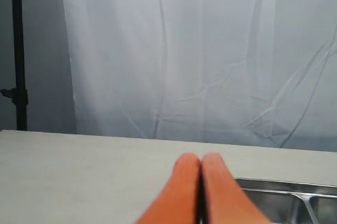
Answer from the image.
Q1. Side offset from my fingertips to the box near (335, 195), in centimeters? Use signs: + is left.
A1. -18.2

Q2. Find the distance between the box near (335, 195) and the camera. Report lengths in centimeters.
A2. 45.1

Q3. In the wrist camera image, does the gripper need to move up or down to point straight at the box near (335, 195)?
A3. down

